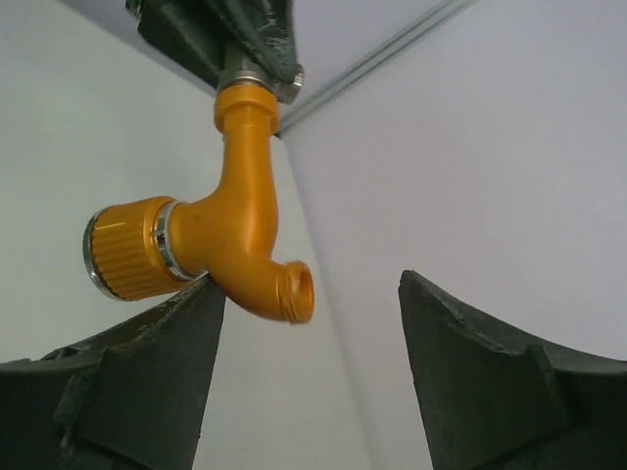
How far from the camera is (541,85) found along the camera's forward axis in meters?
0.691

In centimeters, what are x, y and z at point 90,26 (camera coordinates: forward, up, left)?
(57.9, 31.8, 34.6)

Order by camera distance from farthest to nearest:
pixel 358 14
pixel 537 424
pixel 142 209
pixel 358 14 → pixel 142 209 → pixel 537 424

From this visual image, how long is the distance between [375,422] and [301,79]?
717 millimetres

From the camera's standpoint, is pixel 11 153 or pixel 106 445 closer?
pixel 106 445

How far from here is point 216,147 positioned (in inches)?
28.38

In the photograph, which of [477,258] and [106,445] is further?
[477,258]

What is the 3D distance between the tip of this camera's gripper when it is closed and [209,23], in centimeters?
13.7

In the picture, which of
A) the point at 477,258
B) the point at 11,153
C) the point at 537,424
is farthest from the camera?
the point at 477,258

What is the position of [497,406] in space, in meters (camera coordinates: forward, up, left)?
(0.072, -0.033, -0.034)

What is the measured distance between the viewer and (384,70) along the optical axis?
0.895 metres

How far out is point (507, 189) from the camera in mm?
688

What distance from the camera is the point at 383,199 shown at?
2.707 feet

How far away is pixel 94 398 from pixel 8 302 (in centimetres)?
37.9

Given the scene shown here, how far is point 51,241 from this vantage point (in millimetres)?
401

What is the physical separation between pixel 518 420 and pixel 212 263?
0.103m

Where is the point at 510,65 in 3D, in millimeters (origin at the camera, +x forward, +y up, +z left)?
(731, 327, -374)

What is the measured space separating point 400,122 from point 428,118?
0.064 m

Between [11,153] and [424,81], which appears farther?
[424,81]

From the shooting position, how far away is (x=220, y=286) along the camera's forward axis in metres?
0.137

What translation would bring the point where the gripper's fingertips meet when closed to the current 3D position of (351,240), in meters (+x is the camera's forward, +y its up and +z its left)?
(0.698, 0.005, -0.078)

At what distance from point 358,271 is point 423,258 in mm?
144

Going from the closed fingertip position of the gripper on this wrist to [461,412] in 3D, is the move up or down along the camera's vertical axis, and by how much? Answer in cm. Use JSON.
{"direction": "down", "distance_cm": 2.5}

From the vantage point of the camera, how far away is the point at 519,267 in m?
0.653

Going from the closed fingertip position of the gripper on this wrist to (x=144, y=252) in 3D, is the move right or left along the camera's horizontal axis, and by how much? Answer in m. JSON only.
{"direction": "left", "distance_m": 0.059}

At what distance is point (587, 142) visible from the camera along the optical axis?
0.631 meters

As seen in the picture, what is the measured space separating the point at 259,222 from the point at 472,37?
840mm
